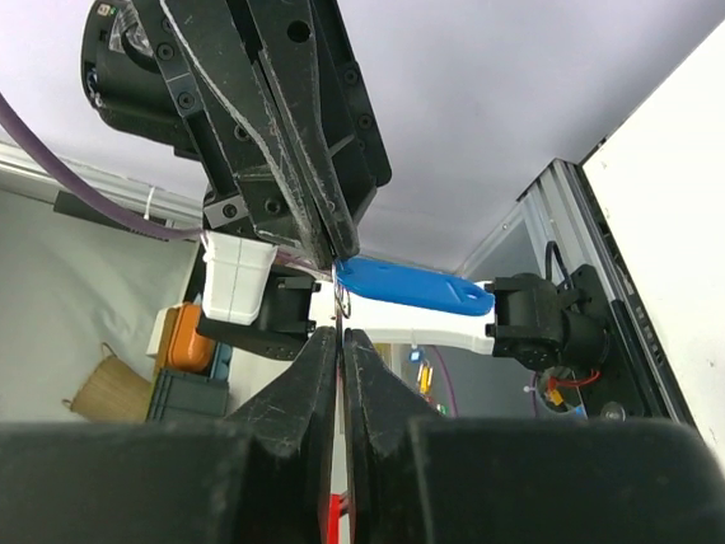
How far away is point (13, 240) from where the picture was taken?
2.692m

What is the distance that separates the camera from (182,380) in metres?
2.267

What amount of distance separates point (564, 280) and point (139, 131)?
1.754 ft

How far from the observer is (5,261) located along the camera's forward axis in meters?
2.604

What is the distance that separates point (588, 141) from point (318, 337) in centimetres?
67.7

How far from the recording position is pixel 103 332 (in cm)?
258.3

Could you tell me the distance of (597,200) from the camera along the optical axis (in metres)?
0.652

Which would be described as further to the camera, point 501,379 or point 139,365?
point 139,365

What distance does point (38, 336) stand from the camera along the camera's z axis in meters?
2.436

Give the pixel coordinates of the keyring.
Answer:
(408, 287)

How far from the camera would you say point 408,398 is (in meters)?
0.090

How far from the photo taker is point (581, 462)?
32 millimetres

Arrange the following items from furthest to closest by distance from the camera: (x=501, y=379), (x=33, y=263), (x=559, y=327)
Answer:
1. (x=33, y=263)
2. (x=501, y=379)
3. (x=559, y=327)

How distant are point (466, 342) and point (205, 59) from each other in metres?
0.411

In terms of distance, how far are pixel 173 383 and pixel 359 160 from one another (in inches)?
89.79

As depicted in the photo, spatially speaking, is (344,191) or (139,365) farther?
(139,365)

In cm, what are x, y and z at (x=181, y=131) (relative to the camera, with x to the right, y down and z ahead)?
(-10.2, -7.9, 27.8)

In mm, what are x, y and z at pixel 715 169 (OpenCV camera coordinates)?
(346, -101, 495)
